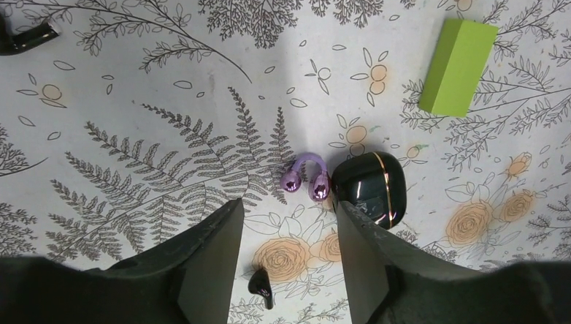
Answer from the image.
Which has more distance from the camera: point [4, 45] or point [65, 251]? point [65, 251]
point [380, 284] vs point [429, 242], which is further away point [429, 242]
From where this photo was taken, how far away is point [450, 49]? about 0.16 m
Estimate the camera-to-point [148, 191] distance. about 0.18 m
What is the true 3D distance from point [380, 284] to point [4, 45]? about 0.17 m
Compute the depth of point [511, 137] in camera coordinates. about 0.21 m
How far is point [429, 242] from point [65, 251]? about 0.24 m
